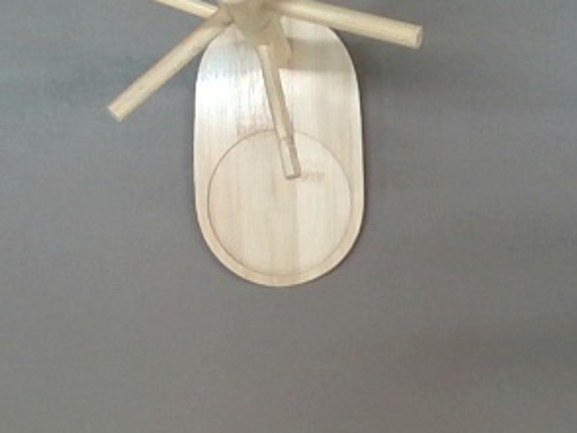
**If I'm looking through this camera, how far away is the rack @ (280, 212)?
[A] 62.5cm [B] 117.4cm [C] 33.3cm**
[A]

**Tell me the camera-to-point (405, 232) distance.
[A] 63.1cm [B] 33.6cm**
[A]

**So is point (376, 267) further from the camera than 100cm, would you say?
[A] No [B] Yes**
[A]

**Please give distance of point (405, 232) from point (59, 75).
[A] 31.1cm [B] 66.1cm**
[A]

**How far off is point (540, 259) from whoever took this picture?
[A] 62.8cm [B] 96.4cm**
[A]

